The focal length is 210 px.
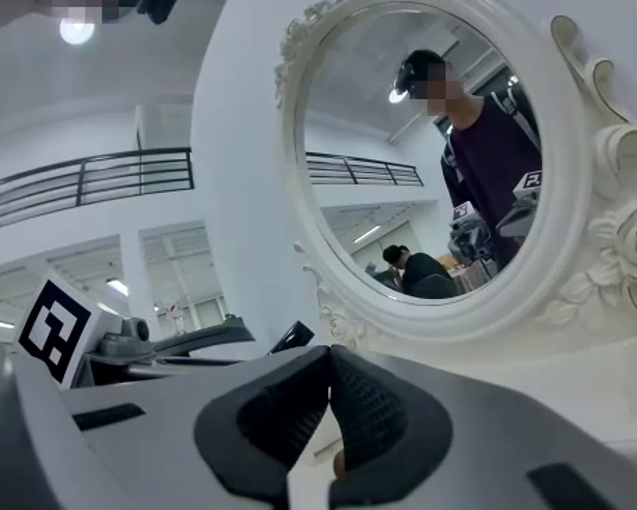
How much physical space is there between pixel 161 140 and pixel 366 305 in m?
4.490

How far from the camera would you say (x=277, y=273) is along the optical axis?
76.3 cm

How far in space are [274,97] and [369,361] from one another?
26.24 inches

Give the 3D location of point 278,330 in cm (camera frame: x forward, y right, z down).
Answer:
(93.1, -18.1, 34.2)

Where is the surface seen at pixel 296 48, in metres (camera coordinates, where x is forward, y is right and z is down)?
(0.362, -0.057, -0.474)

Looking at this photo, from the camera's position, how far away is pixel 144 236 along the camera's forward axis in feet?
7.050

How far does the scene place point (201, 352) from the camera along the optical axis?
0.644m

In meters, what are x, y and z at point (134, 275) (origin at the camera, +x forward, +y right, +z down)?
(1.842, -1.923, 0.240)

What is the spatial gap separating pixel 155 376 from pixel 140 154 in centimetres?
372.4

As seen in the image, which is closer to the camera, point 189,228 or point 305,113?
point 305,113

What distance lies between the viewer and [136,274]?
185.2 centimetres

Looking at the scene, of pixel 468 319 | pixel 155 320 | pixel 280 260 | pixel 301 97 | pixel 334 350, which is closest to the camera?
pixel 334 350

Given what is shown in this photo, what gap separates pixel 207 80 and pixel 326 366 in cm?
210.8

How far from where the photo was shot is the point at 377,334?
15.24 inches

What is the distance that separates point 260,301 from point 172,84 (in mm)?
4259

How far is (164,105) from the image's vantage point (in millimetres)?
2802

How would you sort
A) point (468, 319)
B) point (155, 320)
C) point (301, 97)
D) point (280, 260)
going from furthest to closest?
point (155, 320), point (280, 260), point (301, 97), point (468, 319)

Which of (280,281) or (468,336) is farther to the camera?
(280,281)

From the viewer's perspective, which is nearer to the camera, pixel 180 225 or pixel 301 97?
pixel 301 97

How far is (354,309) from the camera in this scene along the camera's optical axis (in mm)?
404

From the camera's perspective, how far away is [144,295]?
72.56 inches

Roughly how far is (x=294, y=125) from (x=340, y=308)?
0.463 metres

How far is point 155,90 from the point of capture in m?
2.581
